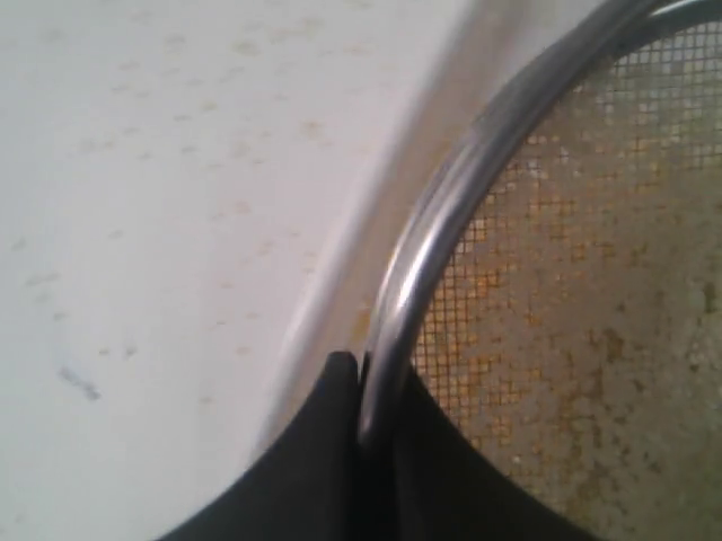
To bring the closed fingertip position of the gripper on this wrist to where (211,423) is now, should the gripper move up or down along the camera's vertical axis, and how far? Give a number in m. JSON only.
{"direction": "down", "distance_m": 0.022}

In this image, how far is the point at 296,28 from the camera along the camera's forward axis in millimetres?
165

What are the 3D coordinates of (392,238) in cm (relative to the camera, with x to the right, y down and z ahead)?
(1.0, -0.2, 17.1)

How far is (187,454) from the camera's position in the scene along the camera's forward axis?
0.17 m

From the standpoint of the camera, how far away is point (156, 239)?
0.16 meters

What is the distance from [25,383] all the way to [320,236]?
95 mm

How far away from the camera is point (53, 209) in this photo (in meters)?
0.16

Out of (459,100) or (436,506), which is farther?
(459,100)

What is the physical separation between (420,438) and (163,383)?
108 mm

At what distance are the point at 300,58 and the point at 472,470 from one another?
13.0cm

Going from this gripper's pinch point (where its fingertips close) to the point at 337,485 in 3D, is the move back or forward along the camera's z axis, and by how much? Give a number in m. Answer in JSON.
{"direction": "back", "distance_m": 0.049}

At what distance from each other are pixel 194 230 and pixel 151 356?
3.9 centimetres

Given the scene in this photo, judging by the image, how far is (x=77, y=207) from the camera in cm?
16.0

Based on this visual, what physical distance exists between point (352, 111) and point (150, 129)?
0.06 m

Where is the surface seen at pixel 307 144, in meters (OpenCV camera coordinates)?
(-0.016, -0.030, 0.167)

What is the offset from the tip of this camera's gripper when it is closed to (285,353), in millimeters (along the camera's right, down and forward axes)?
(-24, 1, 48)

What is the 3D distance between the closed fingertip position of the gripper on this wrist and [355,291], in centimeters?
5.3

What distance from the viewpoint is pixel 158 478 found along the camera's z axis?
16.7 centimetres

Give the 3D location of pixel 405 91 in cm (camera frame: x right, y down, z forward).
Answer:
(1.4, -4.6, 16.8)

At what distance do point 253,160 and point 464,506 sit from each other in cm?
12.3

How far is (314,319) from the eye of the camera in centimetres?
16.8

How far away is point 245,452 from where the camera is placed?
0.17 m

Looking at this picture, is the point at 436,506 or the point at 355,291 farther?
the point at 355,291

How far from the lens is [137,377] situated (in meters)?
0.17
